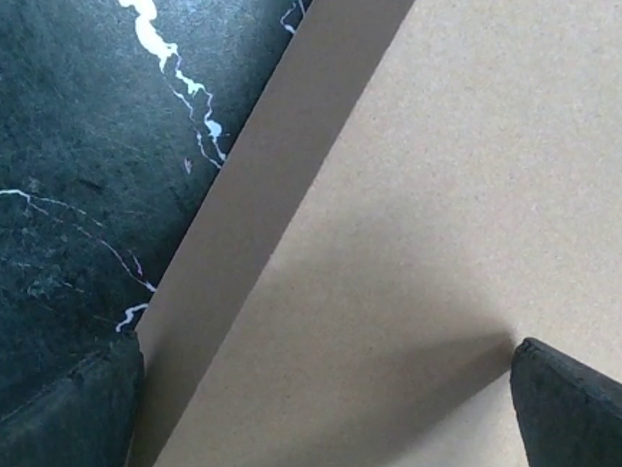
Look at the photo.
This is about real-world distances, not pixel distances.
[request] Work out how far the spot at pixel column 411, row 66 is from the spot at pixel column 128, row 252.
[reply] 93 millimetres
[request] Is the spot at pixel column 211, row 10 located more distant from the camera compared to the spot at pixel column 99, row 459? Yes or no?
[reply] Yes
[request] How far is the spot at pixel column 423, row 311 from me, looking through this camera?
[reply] 135 millimetres
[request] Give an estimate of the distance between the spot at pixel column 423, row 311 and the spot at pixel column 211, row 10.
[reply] 93 millimetres
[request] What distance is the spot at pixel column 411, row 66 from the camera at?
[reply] 119 millimetres
